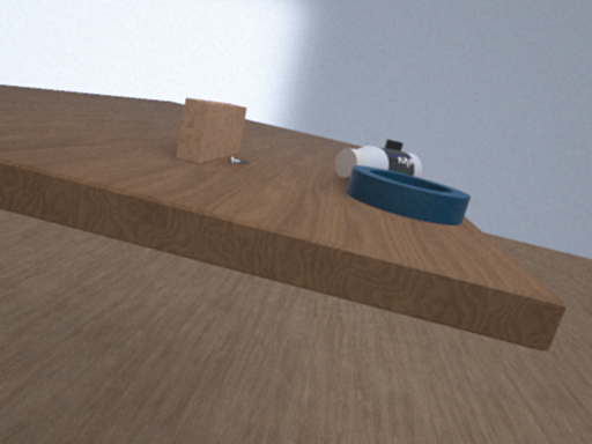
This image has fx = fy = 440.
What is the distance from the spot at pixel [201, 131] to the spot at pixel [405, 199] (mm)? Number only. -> 176
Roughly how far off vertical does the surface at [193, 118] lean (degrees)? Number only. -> 0
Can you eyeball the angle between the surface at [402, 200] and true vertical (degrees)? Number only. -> 0
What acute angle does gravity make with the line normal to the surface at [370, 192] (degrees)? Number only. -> 90
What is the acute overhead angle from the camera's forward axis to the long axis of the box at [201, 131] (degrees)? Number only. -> 5
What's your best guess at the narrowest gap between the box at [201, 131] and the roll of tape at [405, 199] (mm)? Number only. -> 127
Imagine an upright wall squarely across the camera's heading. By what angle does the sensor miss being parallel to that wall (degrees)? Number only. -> 14
